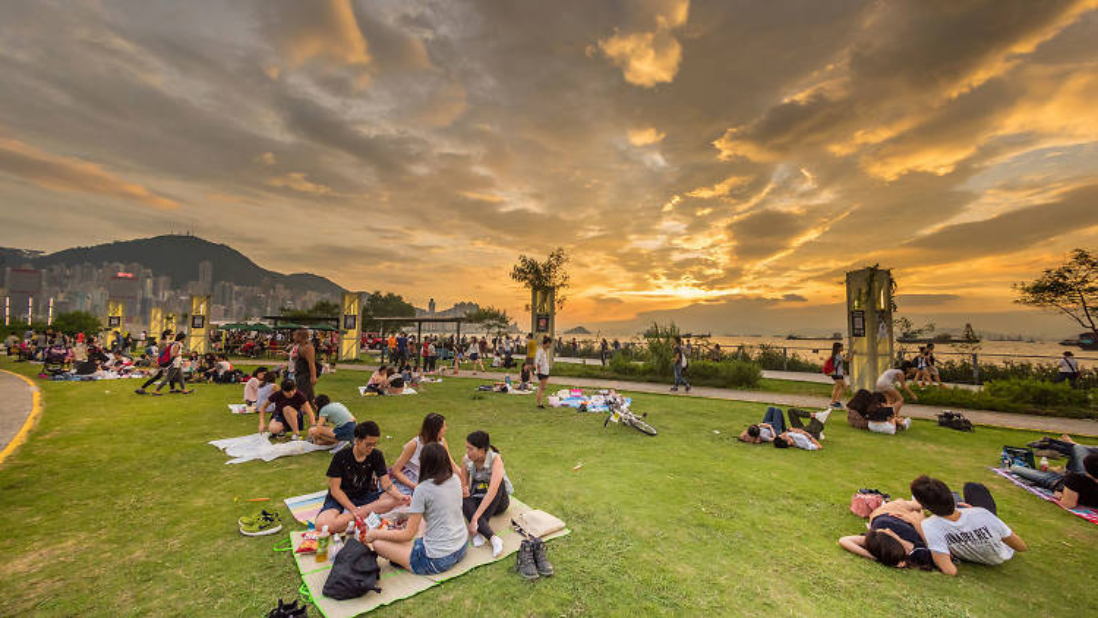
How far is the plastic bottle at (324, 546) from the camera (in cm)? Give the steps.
Opposite edges: (324, 525), (321, 562)
Actual size across the line of sight ~ 37.7 cm
Size in pixels = sqrt((324 - 321)**2 + (562 - 525)**2) = 37 px
Focal length ~ 410 px
Depth = focal length * actual size / size in pixels = 410 * 37.7 / 37 = 417.8 cm
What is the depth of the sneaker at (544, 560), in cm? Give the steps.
Opposite edges: (534, 538), (547, 577)
Actual size across the line of sight ~ 39.7 cm
Size in pixels = sqrt((547 - 534)**2 + (577 - 538)**2) = 41 px
Depth = focal length * actual size / size in pixels = 410 * 39.7 / 41 = 397.0 cm
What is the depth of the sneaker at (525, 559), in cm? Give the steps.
Opposite edges: (523, 539), (531, 579)
Actual size across the line of sight ~ 39.2 cm
Size in pixels = sqrt((531 - 523)**2 + (579 - 539)**2) = 41 px
Depth = focal length * actual size / size in pixels = 410 * 39.2 / 41 = 392.0 cm
